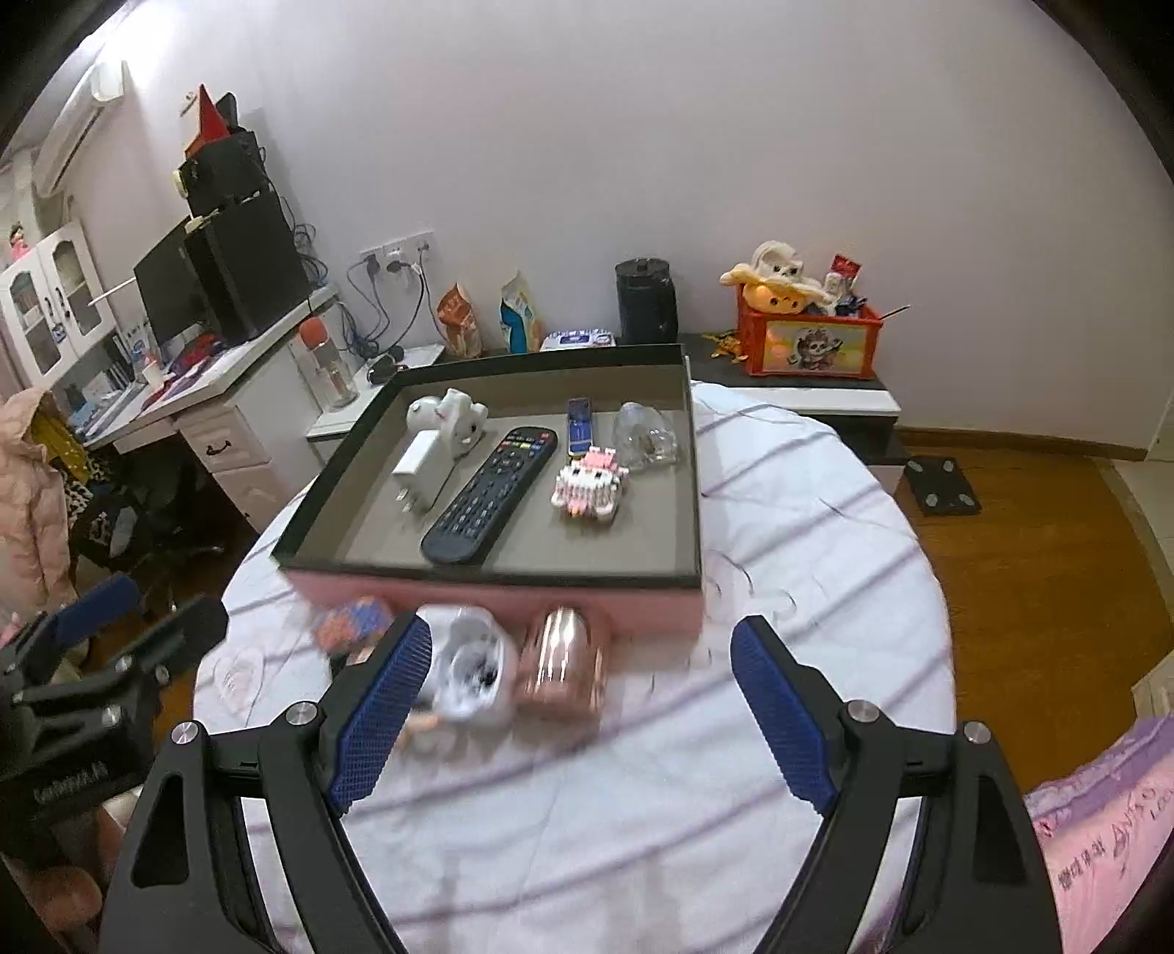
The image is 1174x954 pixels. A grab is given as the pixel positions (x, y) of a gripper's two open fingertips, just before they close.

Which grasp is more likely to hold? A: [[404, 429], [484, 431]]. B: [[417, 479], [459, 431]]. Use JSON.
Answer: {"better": "A", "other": "too_narrow"}

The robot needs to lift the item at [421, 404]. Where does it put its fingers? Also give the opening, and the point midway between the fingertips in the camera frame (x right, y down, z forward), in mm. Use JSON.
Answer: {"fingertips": [[399, 435], [485, 432]], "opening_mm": 89, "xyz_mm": [-121, -61, 380]}

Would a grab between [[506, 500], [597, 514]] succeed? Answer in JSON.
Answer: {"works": false, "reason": "finger_hits_object"}

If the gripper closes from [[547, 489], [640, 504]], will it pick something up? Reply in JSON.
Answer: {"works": true}

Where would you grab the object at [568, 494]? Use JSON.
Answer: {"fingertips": [[553, 487], [637, 501]]}

